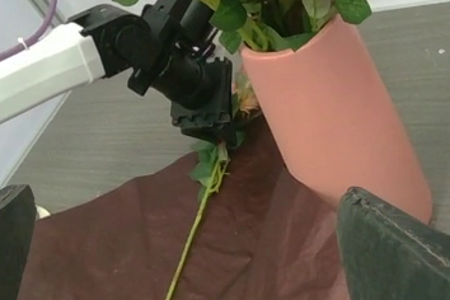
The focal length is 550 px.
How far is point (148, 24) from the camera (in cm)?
58.5
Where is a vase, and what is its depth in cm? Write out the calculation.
Pixel: (327, 106)
Endpoints: (282, 158), (395, 108)
Apparent size = √((395 − 282)² + (158 − 108)²) = 124 px
Physical size ≈ 10.5 cm
Distance from the camera = focal length × physical size / apparent size = 550 × 10.5 / 124 = 46.6 cm
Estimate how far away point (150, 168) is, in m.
0.833
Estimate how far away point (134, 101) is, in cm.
98.6
